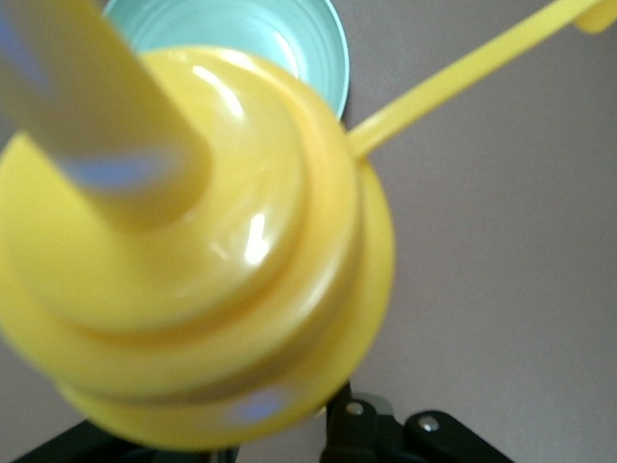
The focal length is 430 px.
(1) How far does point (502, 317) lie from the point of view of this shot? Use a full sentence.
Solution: Along the camera's viewing axis, point (502, 317) is 307 mm out.
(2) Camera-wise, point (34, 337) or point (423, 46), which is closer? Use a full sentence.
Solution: Of point (34, 337) and point (423, 46), the lower depth value goes to point (34, 337).
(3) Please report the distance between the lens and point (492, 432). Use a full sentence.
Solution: From where the picture was taken, point (492, 432) is about 307 mm away.
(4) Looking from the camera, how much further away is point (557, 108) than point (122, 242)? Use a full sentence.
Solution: The range offset of point (557, 108) beyond point (122, 242) is 232 mm.
